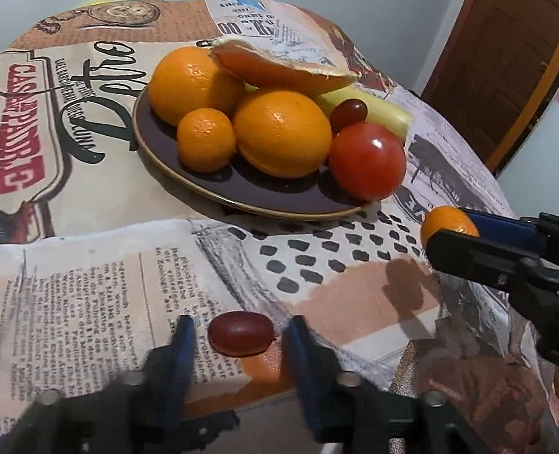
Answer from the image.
The surface at <165, 86> appears at a camera distance of 15 cm.
From where the picture was taken, the surface at <352, 249> is about 17 cm away.
The surface at <322, 224> is at a depth of 17 cm.
The camera's distance to the surface at <35, 78> is greater than its distance to the surface at <103, 317> by 11 cm.
